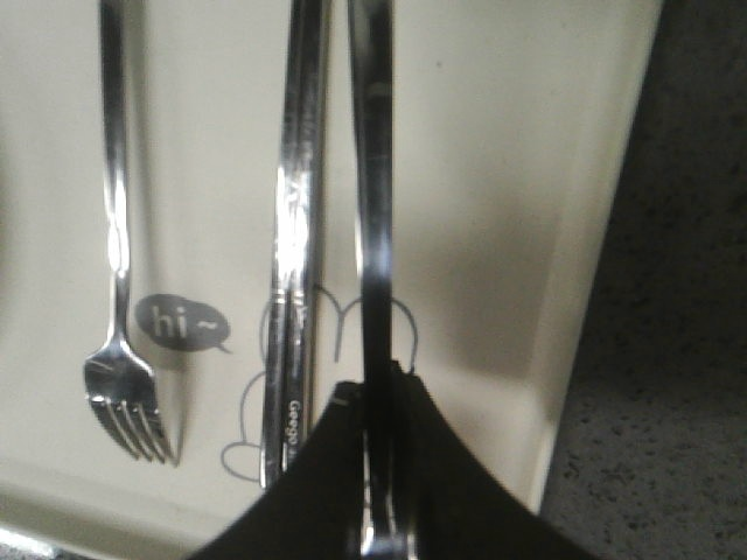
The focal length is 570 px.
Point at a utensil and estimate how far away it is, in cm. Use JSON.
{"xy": [286, 413], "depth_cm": 17.5}
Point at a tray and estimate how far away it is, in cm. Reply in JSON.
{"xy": [517, 96], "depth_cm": 14.2}
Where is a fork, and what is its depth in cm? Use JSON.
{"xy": [120, 379], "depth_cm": 17.2}
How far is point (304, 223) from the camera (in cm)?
16.1
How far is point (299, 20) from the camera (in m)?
0.149
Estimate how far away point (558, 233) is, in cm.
14.6
